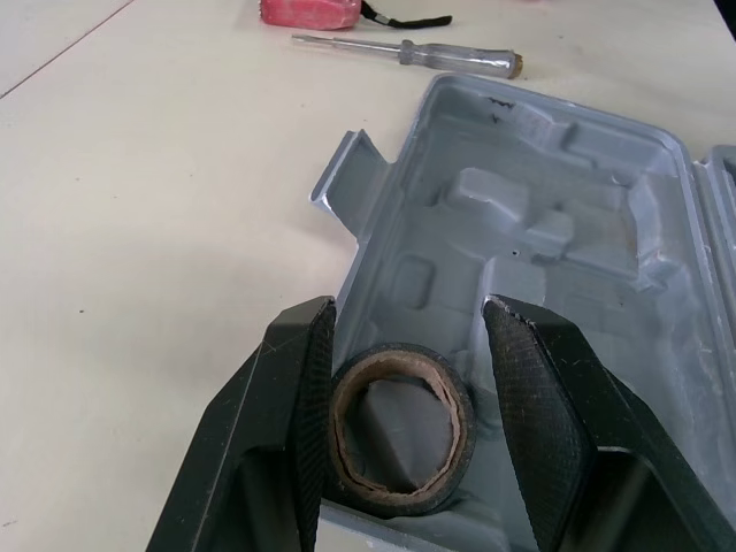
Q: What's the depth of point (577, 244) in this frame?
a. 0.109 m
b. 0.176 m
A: b. 0.176 m
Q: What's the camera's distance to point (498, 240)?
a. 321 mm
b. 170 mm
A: b. 170 mm
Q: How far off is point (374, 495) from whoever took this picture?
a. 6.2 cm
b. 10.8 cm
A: b. 10.8 cm
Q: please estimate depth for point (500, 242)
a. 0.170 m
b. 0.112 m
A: a. 0.170 m
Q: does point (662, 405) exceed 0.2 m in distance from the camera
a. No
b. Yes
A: a. No
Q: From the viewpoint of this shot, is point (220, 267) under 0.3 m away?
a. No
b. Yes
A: b. Yes
